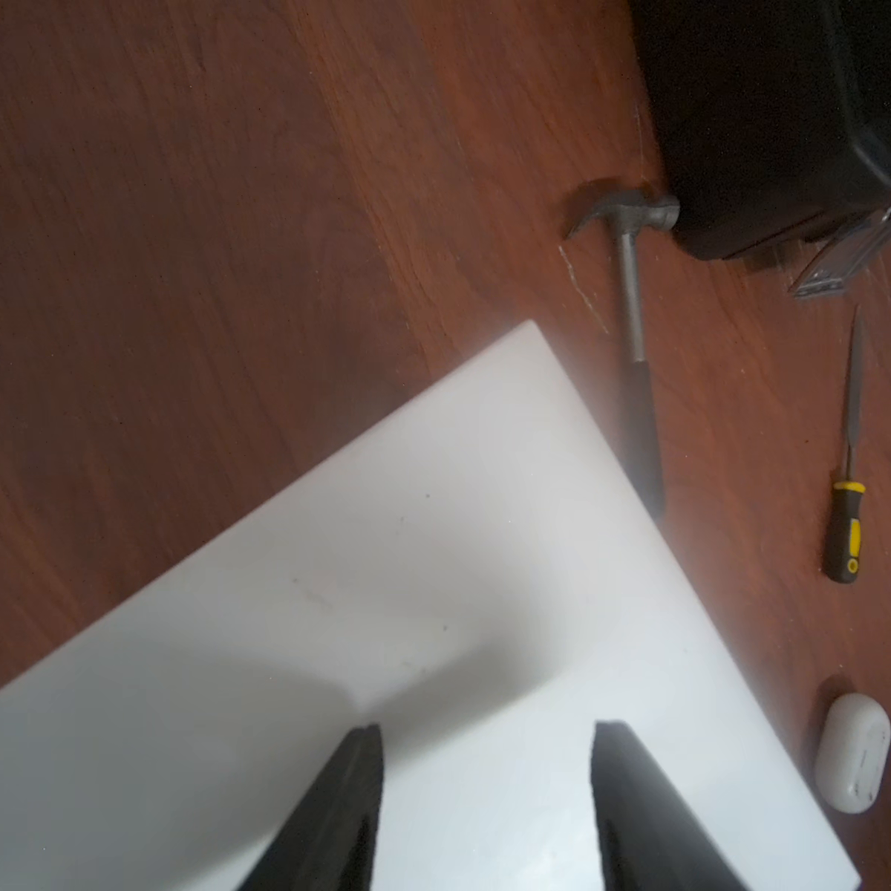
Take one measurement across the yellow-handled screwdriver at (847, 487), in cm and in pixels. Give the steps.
Real span ≈ 16.4 cm
Edge pixels: (840, 582), (860, 318)
Span in the image = √((860 - 840)² + (582 - 318)²) = 265 px
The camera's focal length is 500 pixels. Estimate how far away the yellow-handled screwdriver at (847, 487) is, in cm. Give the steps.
Distance = focal length · real span / span in the image = 500 · 16.4 / 265 = 30.9 cm
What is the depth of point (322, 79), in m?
0.233
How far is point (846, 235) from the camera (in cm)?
25.9
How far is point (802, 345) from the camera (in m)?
0.318
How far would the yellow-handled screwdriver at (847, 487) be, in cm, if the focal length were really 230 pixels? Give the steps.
Distance = focal length · real span / span in the image = 230 · 16.4 / 265 = 14.2 cm
